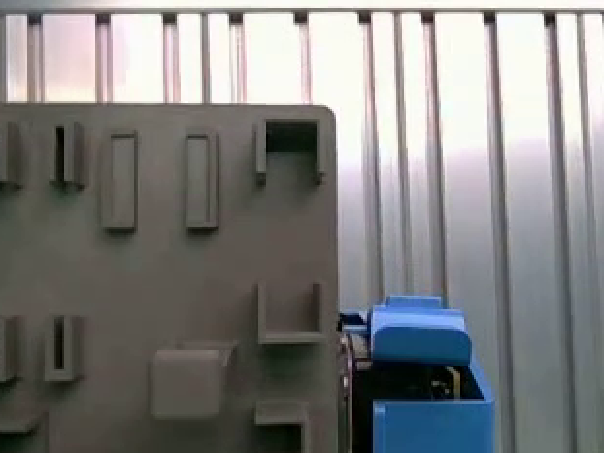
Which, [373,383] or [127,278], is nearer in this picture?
[373,383]

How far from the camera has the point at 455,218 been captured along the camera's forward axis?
472 mm

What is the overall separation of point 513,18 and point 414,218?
14.4 cm

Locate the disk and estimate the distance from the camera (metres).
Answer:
(426,446), 0.116 metres

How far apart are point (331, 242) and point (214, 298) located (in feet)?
0.250

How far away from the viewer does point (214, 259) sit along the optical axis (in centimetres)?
45.4

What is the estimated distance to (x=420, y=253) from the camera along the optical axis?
1.540ft

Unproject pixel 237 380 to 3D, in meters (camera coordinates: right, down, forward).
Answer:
(-0.037, 0.090, 0.452)

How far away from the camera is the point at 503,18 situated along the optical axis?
48.3cm

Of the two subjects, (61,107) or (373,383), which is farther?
(61,107)

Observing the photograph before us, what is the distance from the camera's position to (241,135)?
1.510 feet

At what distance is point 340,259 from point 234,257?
6.4 cm

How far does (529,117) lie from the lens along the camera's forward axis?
479 mm

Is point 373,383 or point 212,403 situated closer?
point 373,383

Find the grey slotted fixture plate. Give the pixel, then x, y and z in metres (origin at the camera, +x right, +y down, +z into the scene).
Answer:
(156, 290), at (-0.084, 0.037, 0.452)

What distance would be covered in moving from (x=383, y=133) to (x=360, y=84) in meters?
0.033

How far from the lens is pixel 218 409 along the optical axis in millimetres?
318

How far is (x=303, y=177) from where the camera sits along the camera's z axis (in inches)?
18.19

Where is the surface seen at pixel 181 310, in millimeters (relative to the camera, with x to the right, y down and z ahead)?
(-69, 49, 452)
